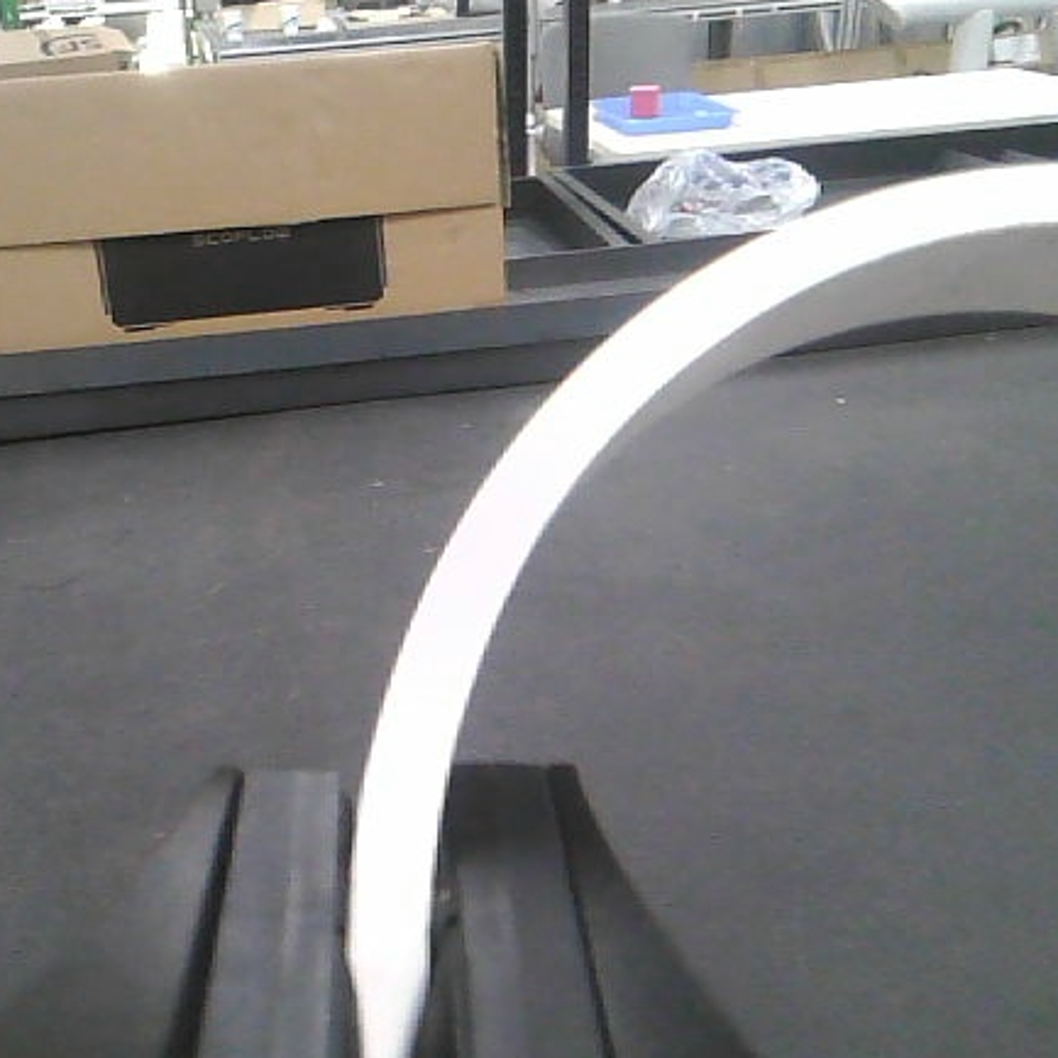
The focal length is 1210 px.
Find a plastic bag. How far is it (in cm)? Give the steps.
Pixel: (700, 196)
Opposite edges: (636, 194), (817, 194)
Apparent span = 817 - 636 = 181 px
Real span: about 25.9 cm
Depth = focal length * real span / apparent span = 1210 * 25.9 / 181 = 173.1 cm
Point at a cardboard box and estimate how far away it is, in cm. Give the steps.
Pixel: (238, 196)
Opposite edges: (212, 66), (235, 331)
Apparent span = sqrt((235 - 212)^2 + (331 - 66)^2) = 266 px
Real span: about 21.6 cm
Depth = focal length * real span / apparent span = 1210 * 21.6 / 266 = 98.3 cm
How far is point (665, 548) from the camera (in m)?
0.82
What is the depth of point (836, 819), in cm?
57.9
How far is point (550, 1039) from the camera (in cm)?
7.6
